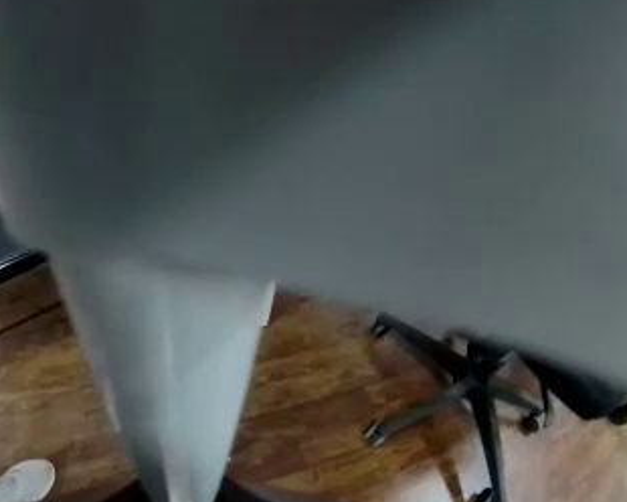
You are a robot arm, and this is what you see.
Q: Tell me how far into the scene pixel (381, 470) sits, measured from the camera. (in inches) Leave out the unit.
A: 27.6
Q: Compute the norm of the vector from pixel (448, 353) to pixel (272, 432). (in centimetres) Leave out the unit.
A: 55.1
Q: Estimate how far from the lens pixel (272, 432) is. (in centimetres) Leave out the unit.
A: 70.3
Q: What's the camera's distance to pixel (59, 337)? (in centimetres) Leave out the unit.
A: 72.5
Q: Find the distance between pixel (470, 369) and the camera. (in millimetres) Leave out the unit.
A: 833
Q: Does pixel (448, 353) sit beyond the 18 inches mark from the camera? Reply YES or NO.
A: YES
